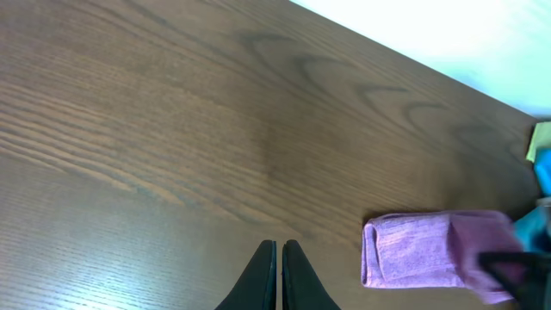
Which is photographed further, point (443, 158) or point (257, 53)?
point (443, 158)

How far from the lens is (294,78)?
428 mm

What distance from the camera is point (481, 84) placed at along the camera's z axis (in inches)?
21.34

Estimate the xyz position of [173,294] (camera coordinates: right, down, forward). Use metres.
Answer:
(-0.123, 0.163, 0.327)

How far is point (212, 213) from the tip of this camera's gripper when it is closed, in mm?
278

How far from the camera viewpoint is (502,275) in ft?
0.974

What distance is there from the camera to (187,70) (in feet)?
1.250

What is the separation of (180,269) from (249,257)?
0.085m

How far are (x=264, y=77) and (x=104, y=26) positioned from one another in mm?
219

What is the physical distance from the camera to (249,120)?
394 mm

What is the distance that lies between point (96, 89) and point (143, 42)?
0.283ft

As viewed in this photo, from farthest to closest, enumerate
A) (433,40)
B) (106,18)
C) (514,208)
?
(514,208)
(433,40)
(106,18)

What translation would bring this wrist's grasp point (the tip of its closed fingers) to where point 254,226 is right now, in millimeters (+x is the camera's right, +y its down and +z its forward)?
(-30, 60, 274)

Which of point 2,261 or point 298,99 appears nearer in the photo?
point 2,261

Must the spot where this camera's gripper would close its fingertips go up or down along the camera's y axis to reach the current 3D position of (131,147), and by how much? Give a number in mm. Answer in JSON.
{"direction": "up", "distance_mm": 44}

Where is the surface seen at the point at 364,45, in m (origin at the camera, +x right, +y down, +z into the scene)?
(0.150, -0.191, 0.481)

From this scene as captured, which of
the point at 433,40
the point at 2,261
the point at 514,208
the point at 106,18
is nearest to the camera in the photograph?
the point at 2,261

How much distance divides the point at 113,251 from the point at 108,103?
0.178 meters

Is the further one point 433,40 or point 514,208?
point 514,208

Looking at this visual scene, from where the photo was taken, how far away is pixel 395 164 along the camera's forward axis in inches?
17.92

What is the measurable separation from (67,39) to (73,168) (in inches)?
6.41

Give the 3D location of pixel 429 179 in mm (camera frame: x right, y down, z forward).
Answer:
(256, 40, 470)

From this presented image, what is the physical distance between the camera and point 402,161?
46.1 centimetres

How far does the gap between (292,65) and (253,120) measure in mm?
112

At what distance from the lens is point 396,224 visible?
0.425 metres

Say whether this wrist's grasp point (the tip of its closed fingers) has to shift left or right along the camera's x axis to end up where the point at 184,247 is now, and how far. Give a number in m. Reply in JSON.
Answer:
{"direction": "left", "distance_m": 0.113}

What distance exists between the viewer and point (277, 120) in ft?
1.336
